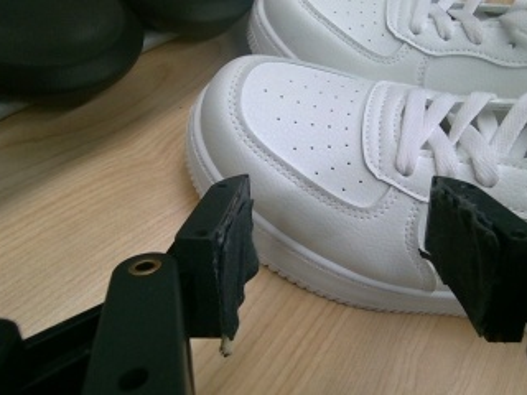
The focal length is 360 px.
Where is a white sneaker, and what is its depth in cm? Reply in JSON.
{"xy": [335, 137], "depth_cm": 14.7}
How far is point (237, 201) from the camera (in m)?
0.09
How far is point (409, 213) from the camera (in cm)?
14.3
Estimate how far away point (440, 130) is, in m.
0.15
